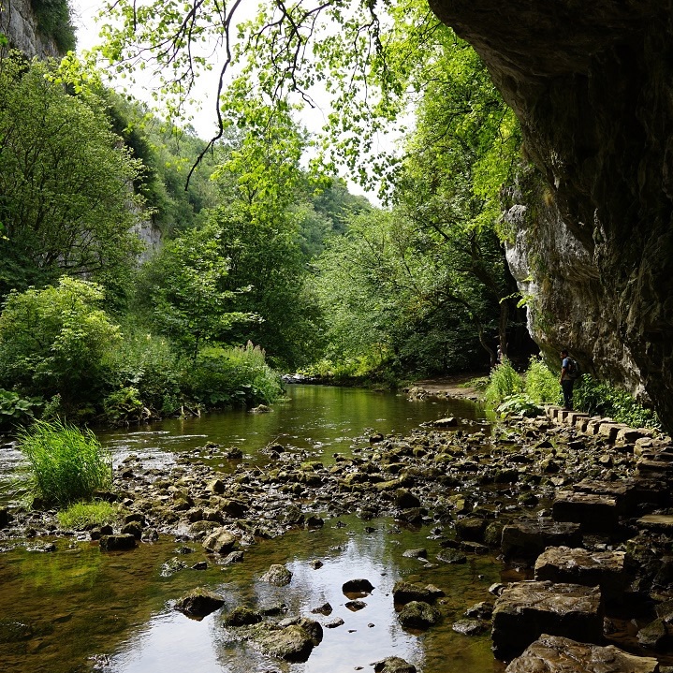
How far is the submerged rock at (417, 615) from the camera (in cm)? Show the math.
Endpoints: (397, 617), (441, 617)
True size ≈ 31.8 cm
Size in pixels = 441 - 397 = 44 px
Focal length ≈ 620 px
Distance from the camera = focal length × true size / size in pixels = 620 × 31.8 / 44 = 448.1 cm
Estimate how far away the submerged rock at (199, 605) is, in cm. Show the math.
Endpoints: (175, 608), (224, 601)
True size ≈ 38.3 cm
Size in pixels = √((224 - 175)² + (608 - 601)²) = 49 px
Distance from the camera = focal length × true size / size in pixels = 620 × 38.3 / 49 = 484.6 cm
